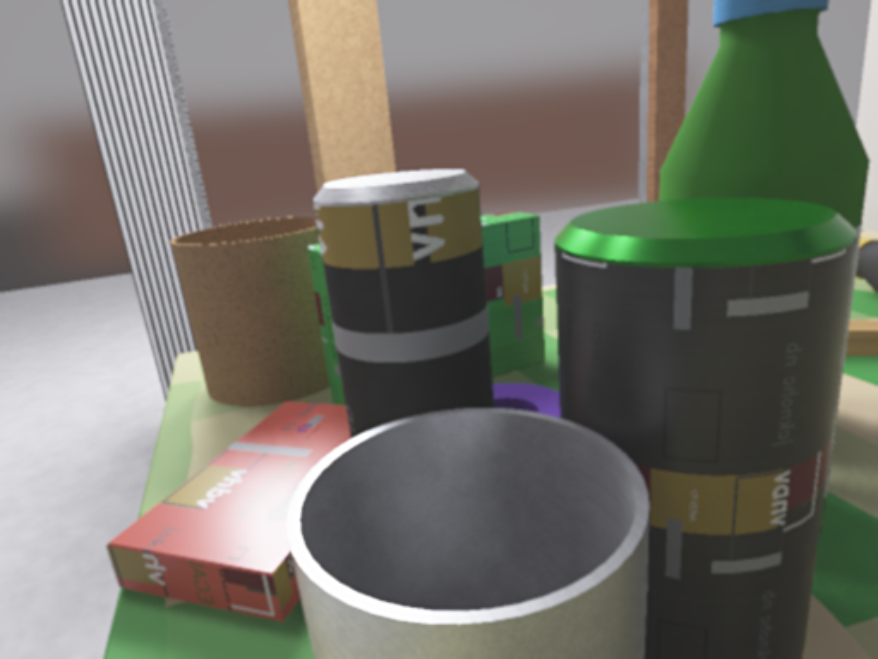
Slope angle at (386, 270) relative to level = 90°
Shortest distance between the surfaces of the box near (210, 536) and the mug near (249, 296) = 45 mm
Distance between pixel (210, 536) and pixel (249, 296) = 160 mm
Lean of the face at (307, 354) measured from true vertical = 0°
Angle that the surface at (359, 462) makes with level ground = 90°
